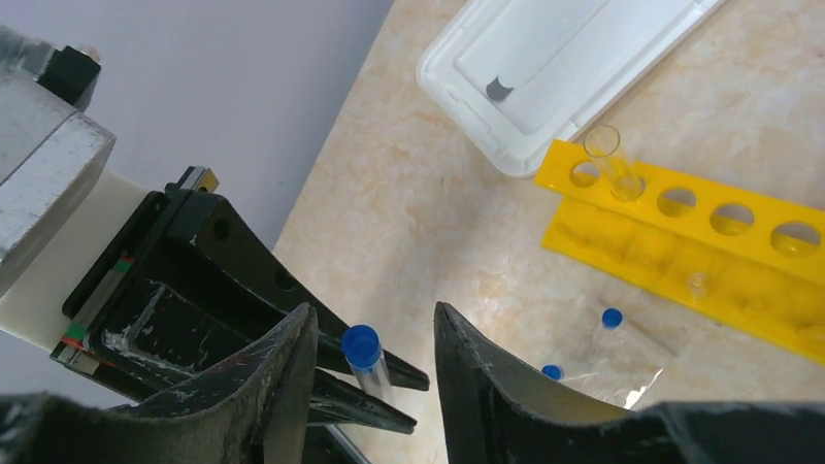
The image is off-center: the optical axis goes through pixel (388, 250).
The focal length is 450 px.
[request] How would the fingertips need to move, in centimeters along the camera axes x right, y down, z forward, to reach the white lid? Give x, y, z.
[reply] (18.4, -22.2, 29.9)
